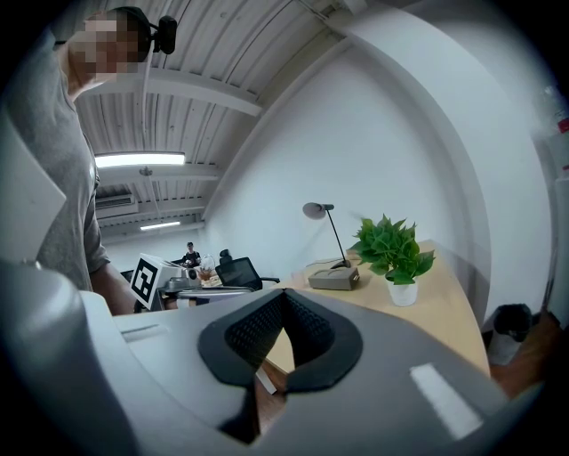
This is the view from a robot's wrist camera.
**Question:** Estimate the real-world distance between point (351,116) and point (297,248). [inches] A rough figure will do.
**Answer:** 53 in.

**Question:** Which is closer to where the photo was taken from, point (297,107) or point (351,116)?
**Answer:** Point (351,116).

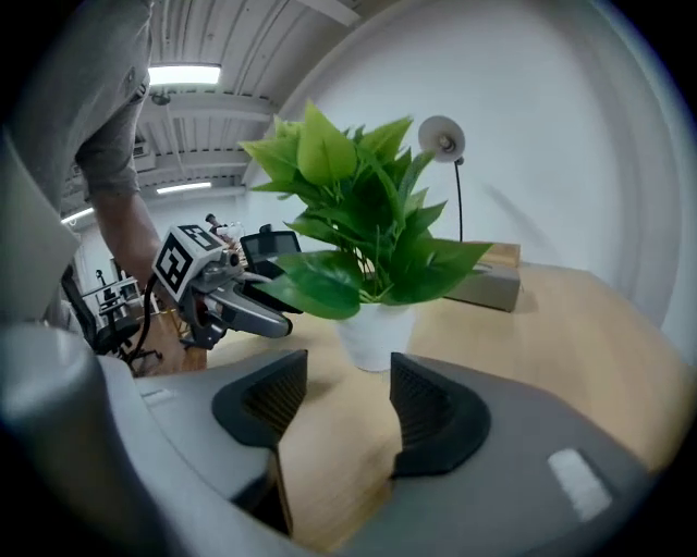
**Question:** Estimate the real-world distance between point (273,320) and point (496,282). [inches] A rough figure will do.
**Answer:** 14 in.

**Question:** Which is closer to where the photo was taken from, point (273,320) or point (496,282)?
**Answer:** Point (273,320).

